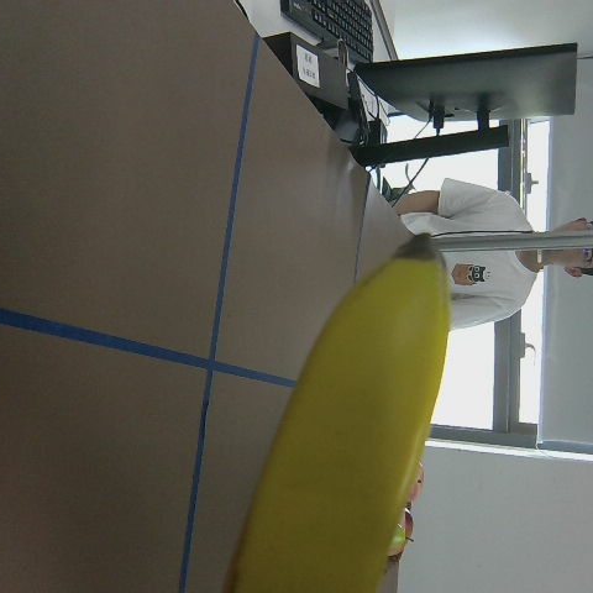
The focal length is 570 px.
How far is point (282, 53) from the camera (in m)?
0.88
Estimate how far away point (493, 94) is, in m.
1.00
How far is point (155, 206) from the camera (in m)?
0.52
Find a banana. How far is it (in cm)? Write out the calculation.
Position in the image: (336, 482)
Endpoints: (291, 401), (423, 446)
Span in pixels = √((423 − 291)² + (446 − 401)²) = 139 px
Real span ≈ 3.3 cm
Depth = focal length × real span ÷ span in pixels = 570 × 3.3 ÷ 139 = 13.5 cm
